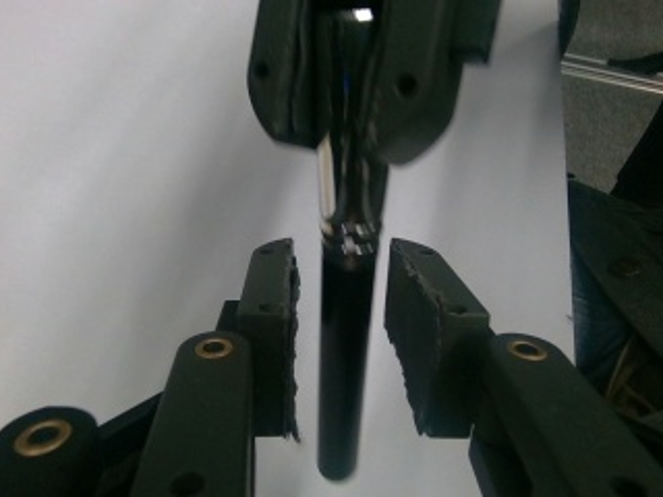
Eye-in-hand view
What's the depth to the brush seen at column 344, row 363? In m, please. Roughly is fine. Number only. 0.10
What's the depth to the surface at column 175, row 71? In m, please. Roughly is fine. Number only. 0.25
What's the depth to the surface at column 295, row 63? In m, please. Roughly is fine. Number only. 0.08
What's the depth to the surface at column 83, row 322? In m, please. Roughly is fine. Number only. 0.18
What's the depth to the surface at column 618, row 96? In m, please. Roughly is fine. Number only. 1.23
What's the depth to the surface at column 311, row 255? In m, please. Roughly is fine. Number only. 0.20
